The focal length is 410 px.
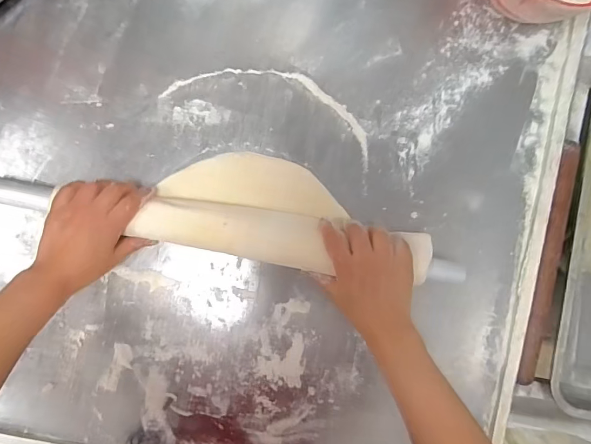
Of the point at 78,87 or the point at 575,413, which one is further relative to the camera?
the point at 575,413

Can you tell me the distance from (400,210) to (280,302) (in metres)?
0.190

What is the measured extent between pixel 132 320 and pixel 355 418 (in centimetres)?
30.7

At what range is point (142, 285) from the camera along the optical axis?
0.497 metres

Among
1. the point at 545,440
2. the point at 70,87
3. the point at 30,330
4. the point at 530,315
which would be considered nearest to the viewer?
the point at 30,330

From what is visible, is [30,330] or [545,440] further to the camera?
[545,440]

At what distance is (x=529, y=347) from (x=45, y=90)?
2.252 feet

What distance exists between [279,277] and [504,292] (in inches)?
11.25

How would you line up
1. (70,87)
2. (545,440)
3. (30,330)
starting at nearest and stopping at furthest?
(30,330)
(70,87)
(545,440)

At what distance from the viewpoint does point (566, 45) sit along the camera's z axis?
0.533m

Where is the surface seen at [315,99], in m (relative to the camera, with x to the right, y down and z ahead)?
(0.023, -0.151, 0.509)

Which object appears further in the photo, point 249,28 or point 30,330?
point 249,28

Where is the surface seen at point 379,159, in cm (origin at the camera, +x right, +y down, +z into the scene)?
(10.4, -7.8, 52.1)

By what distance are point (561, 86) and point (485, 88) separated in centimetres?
9.2

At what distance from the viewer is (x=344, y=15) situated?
1.677 feet

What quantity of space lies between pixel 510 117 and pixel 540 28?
11.6cm

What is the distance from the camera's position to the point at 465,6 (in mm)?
525

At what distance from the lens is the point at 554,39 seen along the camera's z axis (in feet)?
1.756

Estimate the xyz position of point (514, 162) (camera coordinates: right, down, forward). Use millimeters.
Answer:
(276, -75, 539)

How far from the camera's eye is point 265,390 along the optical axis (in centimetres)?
50.9

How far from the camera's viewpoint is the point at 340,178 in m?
0.519

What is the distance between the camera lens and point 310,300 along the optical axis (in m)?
0.515

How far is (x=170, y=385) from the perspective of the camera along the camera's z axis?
0.499 metres
